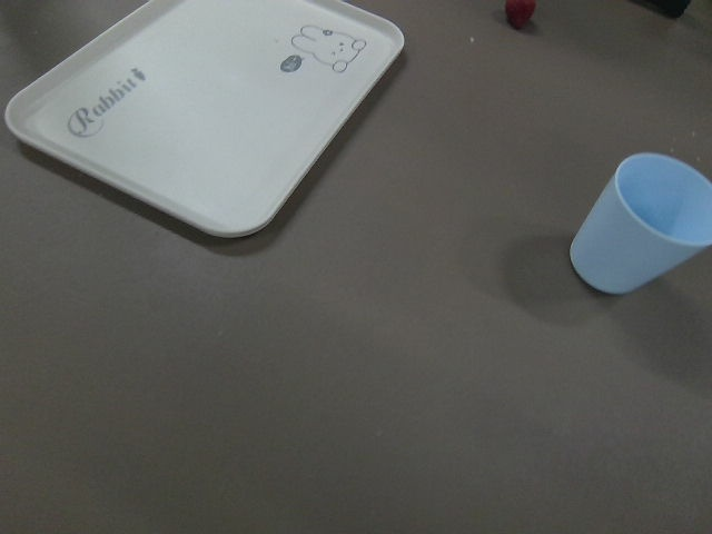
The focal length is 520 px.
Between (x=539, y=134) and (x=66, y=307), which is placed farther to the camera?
(x=539, y=134)

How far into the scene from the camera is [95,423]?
0.29 metres

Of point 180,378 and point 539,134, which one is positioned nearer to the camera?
point 180,378

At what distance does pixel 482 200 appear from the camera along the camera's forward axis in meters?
0.42

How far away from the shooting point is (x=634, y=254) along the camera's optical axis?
13.08 inches

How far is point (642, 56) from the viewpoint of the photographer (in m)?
0.57

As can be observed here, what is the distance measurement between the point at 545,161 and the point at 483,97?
9.0 centimetres

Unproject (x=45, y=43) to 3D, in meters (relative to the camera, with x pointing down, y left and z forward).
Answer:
(-0.194, 0.267, 0.440)

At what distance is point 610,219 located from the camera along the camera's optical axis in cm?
33.9

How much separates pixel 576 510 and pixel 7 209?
40.9 cm

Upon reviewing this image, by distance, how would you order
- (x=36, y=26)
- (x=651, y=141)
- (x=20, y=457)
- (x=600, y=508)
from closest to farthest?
(x=20, y=457)
(x=600, y=508)
(x=36, y=26)
(x=651, y=141)

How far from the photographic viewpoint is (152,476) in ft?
0.91

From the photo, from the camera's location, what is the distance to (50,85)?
0.41m

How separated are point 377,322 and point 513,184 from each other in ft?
0.59

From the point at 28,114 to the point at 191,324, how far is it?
22.0 cm

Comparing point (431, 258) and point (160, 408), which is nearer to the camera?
point (160, 408)

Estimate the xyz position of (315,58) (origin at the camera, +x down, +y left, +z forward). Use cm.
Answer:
(-19.6, 3.8, 48.0)

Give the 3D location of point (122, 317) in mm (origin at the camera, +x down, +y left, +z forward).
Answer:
(30, 145, 321)

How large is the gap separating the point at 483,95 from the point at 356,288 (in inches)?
10.01

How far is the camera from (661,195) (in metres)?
0.36

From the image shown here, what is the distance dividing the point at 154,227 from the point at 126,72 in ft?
0.54

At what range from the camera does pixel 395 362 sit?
1.087 ft

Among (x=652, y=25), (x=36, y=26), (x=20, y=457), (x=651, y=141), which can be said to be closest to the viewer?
(x=20, y=457)
